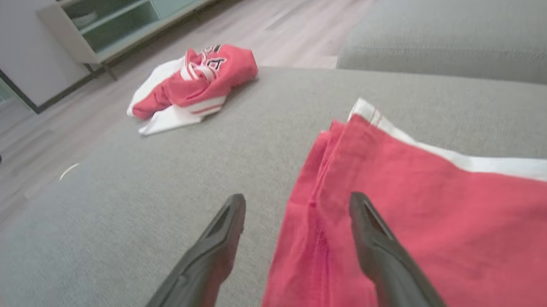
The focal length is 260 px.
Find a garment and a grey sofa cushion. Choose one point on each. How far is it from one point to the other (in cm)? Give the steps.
Garment: pixel (179, 95), depth: about 34.8 cm
Grey sofa cushion: pixel (531, 24), depth: about 37.8 cm
Gap across the image: about 52.6 cm
Depth gap = 37.8 - 34.8 = 3.0 cm
Total distance = sqrt(gap across the image^2 + depth gap^2) = sqrt(52.6^2 + 3.0^2) = 52.7 cm
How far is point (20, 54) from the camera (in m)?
1.593
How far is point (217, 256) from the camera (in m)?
0.079
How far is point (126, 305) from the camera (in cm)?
20.9
